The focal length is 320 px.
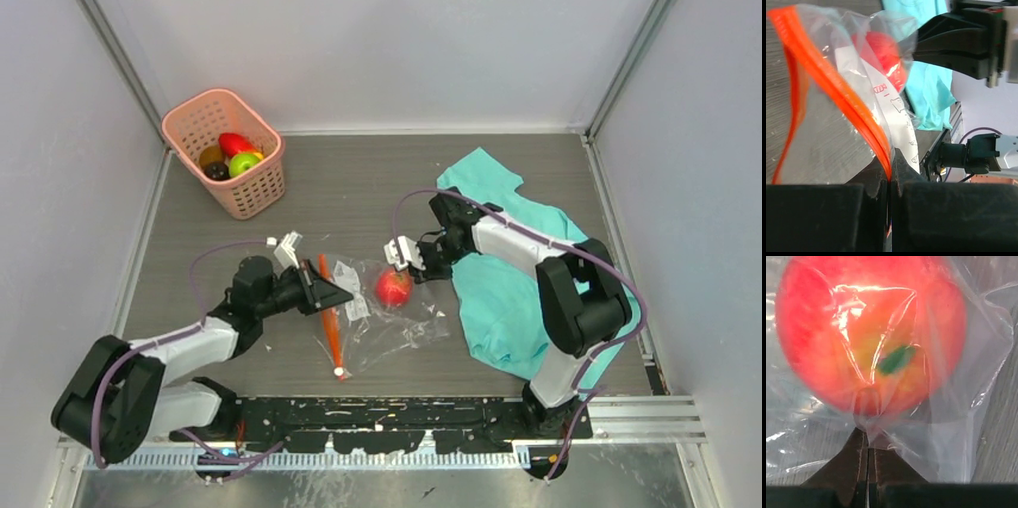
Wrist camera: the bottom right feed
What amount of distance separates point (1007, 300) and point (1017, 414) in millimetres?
69

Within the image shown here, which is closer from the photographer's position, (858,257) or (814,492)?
(814,492)

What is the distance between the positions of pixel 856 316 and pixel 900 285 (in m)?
0.02

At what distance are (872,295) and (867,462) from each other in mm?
57

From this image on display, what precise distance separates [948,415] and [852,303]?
10.5 cm

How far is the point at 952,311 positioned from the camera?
0.12 m

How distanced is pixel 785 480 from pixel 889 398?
104 mm

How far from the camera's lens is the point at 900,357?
4.61 inches

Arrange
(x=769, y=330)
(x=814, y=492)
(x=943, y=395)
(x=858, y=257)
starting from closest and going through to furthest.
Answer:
(x=814, y=492) → (x=858, y=257) → (x=769, y=330) → (x=943, y=395)

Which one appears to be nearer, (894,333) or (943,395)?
(894,333)

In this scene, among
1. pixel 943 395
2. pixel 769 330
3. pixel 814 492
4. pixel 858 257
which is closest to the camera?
pixel 814 492

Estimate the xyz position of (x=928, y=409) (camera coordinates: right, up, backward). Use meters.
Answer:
(0.021, -0.017, -0.188)

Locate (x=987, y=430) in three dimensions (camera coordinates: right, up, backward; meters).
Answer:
(0.059, -0.030, -0.199)

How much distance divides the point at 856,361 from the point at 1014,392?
0.12 meters

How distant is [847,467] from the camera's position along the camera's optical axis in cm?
9.3

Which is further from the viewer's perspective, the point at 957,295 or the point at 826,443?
the point at 826,443

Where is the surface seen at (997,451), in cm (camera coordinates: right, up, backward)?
(6.6, -4.4, -20.2)

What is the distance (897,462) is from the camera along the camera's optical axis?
0.321 feet

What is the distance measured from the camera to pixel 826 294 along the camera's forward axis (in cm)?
11.1

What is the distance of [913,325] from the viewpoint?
117 millimetres

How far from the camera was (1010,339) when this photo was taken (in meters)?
0.19

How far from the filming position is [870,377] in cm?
11.5

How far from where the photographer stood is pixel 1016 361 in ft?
0.64
